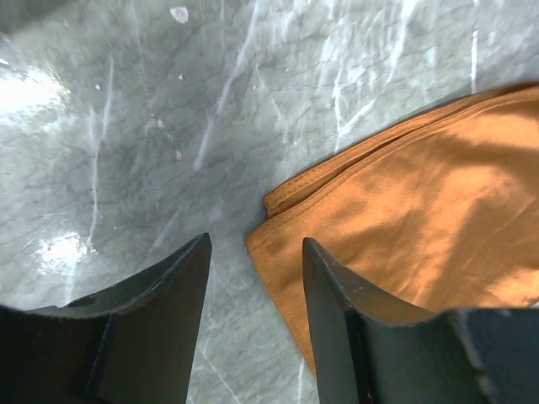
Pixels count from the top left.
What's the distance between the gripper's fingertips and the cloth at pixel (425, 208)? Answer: 14.9 cm
